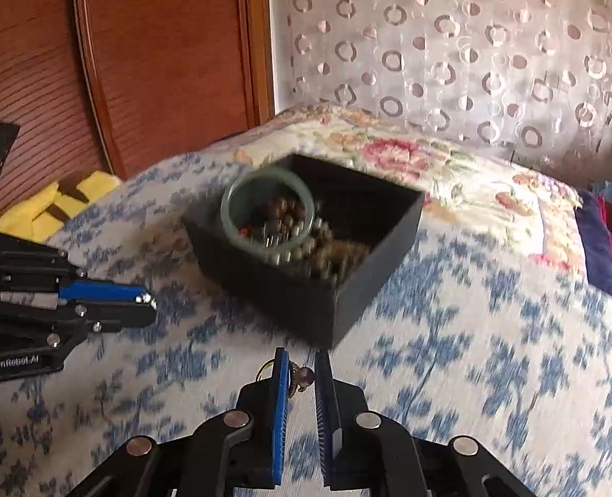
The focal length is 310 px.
Work out how far the point at 117,188 is from the camera's viewpoint. Use centimeters.
approx. 37.4 cm

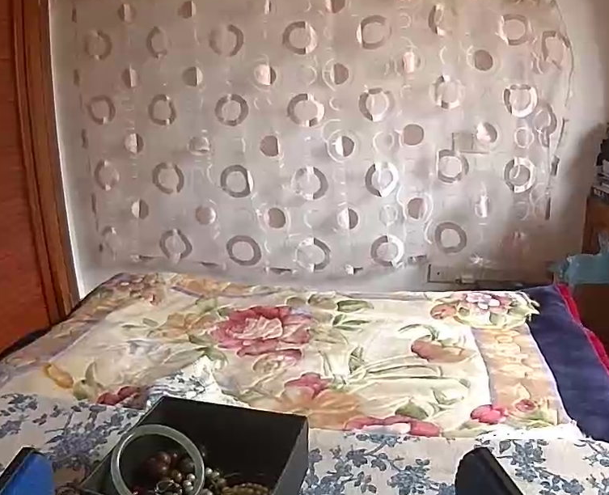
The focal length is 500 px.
Work out how far the point at 137,86 is from the camera's viewpoint. Use centimeters.
approx. 211.7 cm

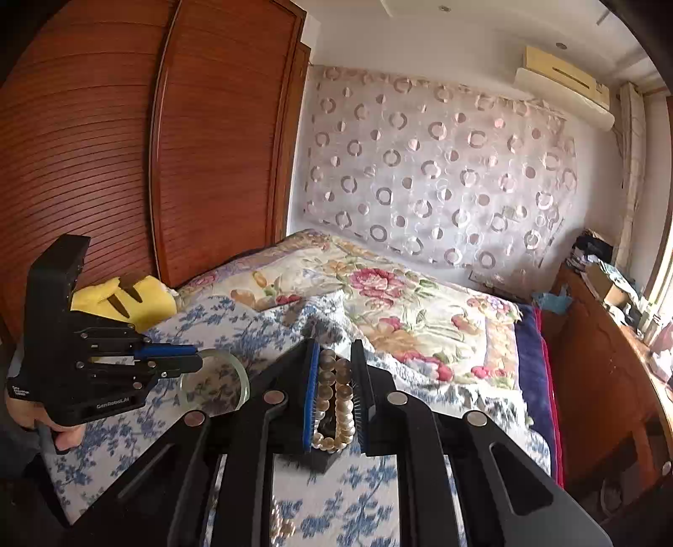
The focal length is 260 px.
Work out how far the point at 158,247 is from the camera's viewpoint. Use centimeters.
approx. 79.9 cm

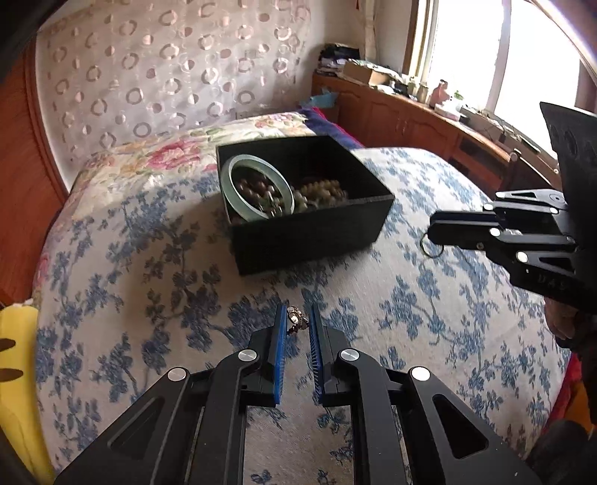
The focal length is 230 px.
Work out how far the point at 378,131 is from the camera's viewpoint. Use centimeters.
approx. 140.2 cm

